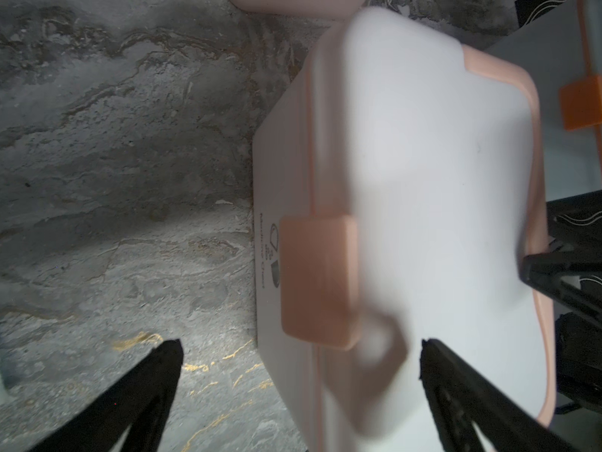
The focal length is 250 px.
Ranking the point at <525, 311> and the point at <9, 234> by distance from the camera, which comes out farther?
The point at <9, 234>

How much distance separates the camera from the point at <564, 292>? I need it in millimetres.
132 mm

If I drew a straight line from the point at <564, 292> to the point at <351, 94>, how long would it be? I need it in millimetres.
149 mm

What distance is there between the point at <370, 362> and the point at <315, 93>? I need it in millimetres.
104 mm

Estimate the distance between the camera and the point at <315, 93>. I need it in millimetres.
102 mm

Guess how far the point at <351, 94> is from the lens. I need it in millimetres.
92 mm

how about the point at <370, 362>, is it farther than 200 mm from the camera
(Y/N)
N

Quick one: depth of the point at <531, 358>? I need it in millimetres.
144 mm

